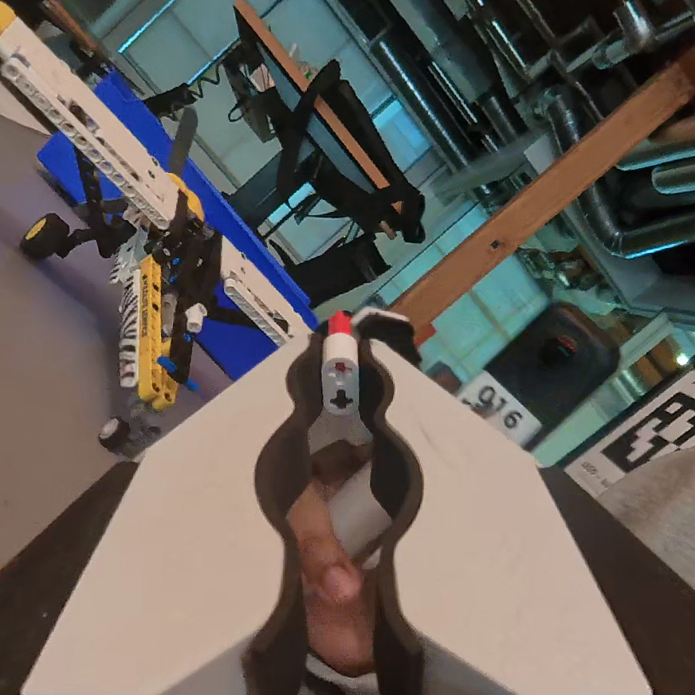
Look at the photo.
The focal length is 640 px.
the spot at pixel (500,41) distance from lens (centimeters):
461
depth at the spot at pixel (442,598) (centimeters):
7
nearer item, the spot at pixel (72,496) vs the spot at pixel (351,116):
spot at pixel (72,496)
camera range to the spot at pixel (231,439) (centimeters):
10
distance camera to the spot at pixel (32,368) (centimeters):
30
